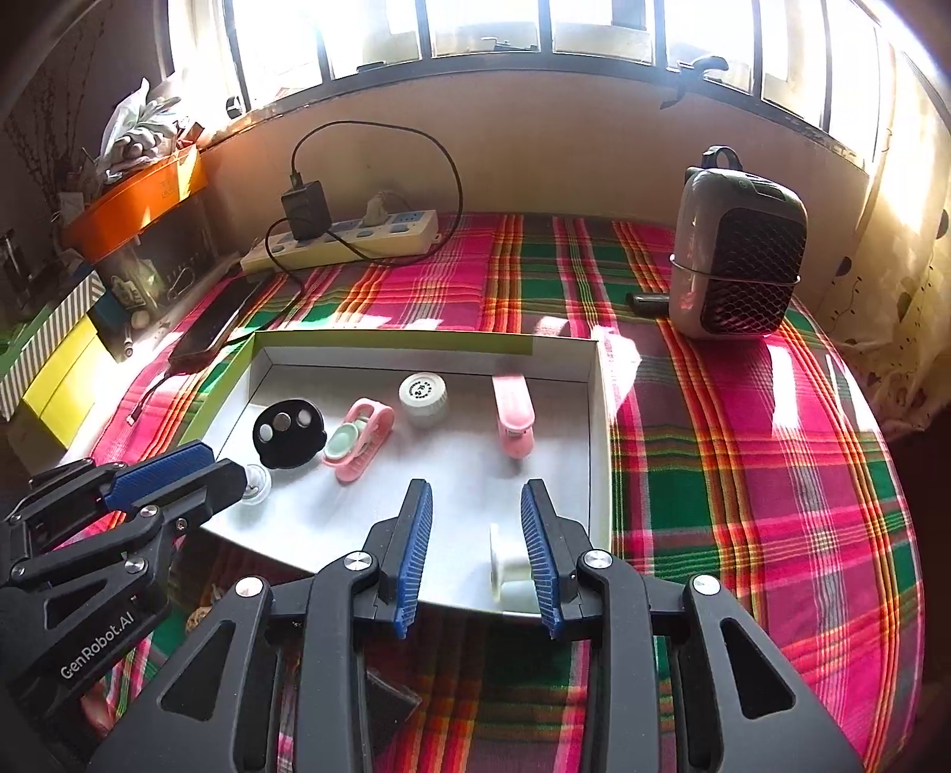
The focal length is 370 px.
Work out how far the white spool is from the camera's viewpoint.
129 mm
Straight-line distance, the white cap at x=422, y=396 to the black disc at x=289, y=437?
84 mm
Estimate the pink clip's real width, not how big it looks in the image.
19 mm
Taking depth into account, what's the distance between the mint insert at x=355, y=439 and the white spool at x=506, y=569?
101 mm
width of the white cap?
27 mm
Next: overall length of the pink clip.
46 mm
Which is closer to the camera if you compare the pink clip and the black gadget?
the black gadget
